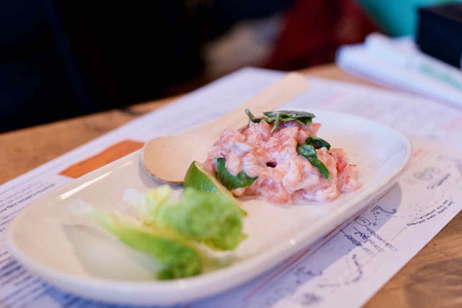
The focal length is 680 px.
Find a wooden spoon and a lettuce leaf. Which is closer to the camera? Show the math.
Wooden spoon: pixel (204, 136), depth ≈ 41.2 cm
Lettuce leaf: pixel (202, 217), depth ≈ 30.1 cm
Depths: 30.1 < 41.2
Answer: lettuce leaf
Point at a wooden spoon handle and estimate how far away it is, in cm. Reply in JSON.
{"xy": [260, 103], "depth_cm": 43.7}
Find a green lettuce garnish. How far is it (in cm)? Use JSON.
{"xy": [173, 227], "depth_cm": 30.6}
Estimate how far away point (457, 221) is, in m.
0.364
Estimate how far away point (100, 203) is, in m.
0.366
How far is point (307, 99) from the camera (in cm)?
55.3
